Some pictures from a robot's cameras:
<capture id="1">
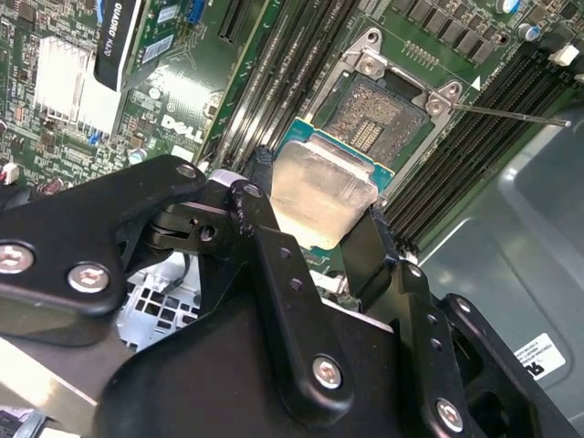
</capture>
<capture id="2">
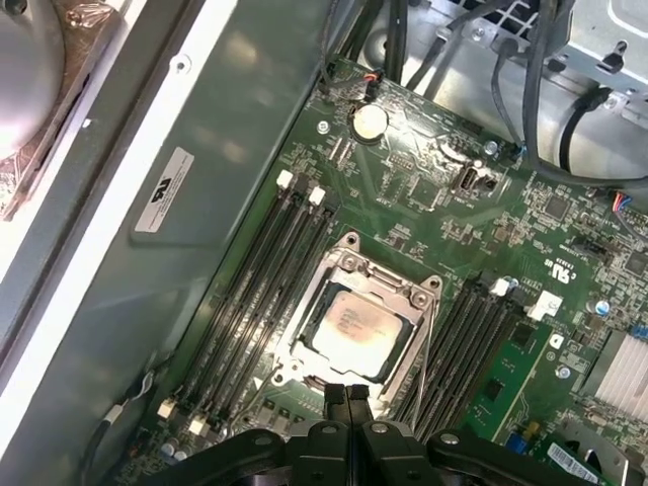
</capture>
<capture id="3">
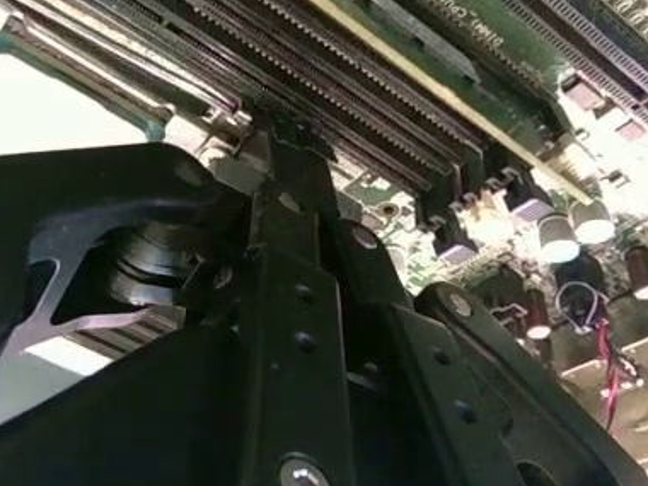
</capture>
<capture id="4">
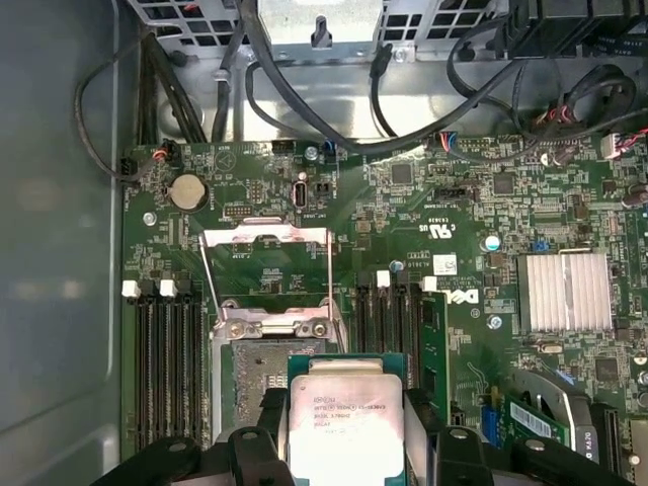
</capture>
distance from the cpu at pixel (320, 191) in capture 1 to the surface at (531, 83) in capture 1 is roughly 5.9 in
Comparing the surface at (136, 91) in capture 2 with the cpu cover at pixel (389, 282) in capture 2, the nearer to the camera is the surface at (136, 91) in capture 2.
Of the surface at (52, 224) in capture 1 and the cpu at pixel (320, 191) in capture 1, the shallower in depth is the surface at (52, 224) in capture 1.
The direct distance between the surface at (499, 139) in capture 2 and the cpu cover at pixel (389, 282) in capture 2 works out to 4.3 in.
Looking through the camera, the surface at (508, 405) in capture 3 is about 4.1 in away.
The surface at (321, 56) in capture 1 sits 7.5 in from the camera.
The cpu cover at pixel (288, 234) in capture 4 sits 8.7 in from the camera.
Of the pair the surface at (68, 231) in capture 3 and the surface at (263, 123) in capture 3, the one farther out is the surface at (263, 123) in capture 3.
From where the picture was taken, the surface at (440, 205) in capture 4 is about 9.0 in away.
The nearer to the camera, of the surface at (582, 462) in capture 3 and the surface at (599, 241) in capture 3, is the surface at (582, 462) in capture 3.
